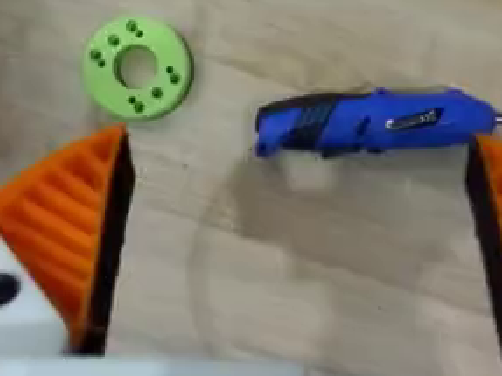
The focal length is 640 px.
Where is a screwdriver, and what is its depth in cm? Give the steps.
Pixel: (375, 121)
Edge pixels: (256, 130), (498, 112)
Apparent span = √((498 - 256)² + (130 - 112)²) = 243 px
True span ≈ 20.1 cm
Depth = focal length × true span / apparent span = 640 × 20.1 / 243 = 52.9 cm
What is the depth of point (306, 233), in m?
0.56
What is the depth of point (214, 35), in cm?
56.1
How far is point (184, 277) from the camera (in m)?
0.55
